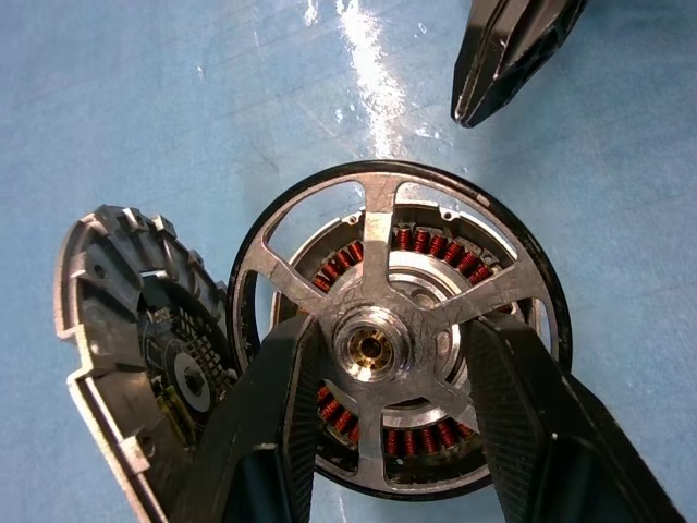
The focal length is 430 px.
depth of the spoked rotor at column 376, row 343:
3.8 inches
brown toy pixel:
brown toy not found
